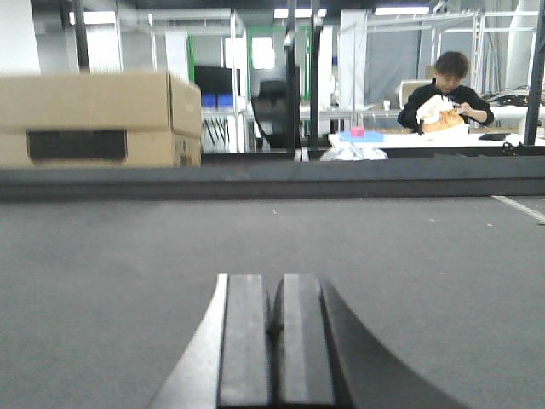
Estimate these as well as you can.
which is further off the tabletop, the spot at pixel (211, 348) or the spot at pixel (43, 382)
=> The spot at pixel (211, 348).
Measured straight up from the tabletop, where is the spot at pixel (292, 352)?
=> 195 mm.
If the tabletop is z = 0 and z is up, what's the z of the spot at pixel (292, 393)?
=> 193 mm.
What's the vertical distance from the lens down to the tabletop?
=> 248 mm.
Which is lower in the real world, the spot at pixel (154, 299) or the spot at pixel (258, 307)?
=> The spot at pixel (154, 299).
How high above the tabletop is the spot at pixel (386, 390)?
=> 197 mm.
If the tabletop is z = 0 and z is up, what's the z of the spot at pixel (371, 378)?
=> 197 mm.
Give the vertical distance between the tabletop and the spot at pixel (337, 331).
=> 196 mm.
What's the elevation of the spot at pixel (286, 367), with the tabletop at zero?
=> 194 mm.
